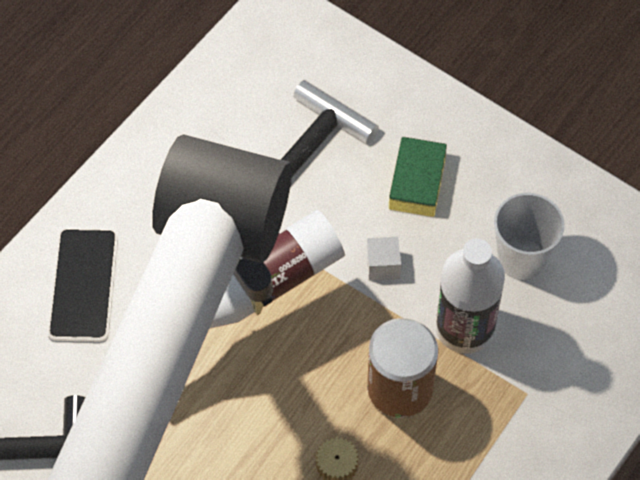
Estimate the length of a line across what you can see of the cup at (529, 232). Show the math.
True size ~ 10.0 cm
Edges: (529, 193), (529, 278)
Apparent size = 278 - 193 = 85 px
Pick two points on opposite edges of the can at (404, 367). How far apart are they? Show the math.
True size ~ 7.1 cm
Edges: (368, 366), (435, 369)
Apparent size = sqrt((435 - 368)**2 + (369 - 366)**2) = 67 px
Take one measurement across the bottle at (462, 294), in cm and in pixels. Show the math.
True size ~ 6.6 cm
Edges: (440, 291), (500, 300)
Apparent size = sqrt((500 - 440)**2 + (300 - 291)**2) = 61 px
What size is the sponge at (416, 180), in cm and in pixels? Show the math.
True size ~ 9.1 cm
Edges: (410, 212), (424, 140)
Apparent size = sqrt((424 - 410)**2 + (212 - 140)**2) = 73 px
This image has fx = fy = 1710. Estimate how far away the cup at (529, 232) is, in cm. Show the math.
Depth = focal length * true size / apparent size = 1710 * 10.0 / 85 = 201.2 cm
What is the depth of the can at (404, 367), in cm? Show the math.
Depth = focal length * true size / apparent size = 1710 * 7.1 / 67 = 181.2 cm
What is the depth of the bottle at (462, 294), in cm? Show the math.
Depth = focal length * true size / apparent size = 1710 * 6.6 / 61 = 185.0 cm
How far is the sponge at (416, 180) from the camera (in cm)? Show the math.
Depth = focal length * true size / apparent size = 1710 * 9.1 / 73 = 213.2 cm
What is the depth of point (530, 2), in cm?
305.4
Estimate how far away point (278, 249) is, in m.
1.84
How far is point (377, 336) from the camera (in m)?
1.83
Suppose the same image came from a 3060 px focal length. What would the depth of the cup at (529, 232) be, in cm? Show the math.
Depth = focal length * true size / apparent size = 3060 * 10.0 / 85 = 360.0 cm
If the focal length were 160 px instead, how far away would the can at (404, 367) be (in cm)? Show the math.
Depth = focal length * true size / apparent size = 160 * 7.1 / 67 = 17.0 cm
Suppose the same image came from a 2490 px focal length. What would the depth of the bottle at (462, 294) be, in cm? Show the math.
Depth = focal length * true size / apparent size = 2490 * 6.6 / 61 = 269.4 cm
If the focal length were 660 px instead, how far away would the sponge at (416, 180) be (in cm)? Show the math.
Depth = focal length * true size / apparent size = 660 * 9.1 / 73 = 82.3 cm
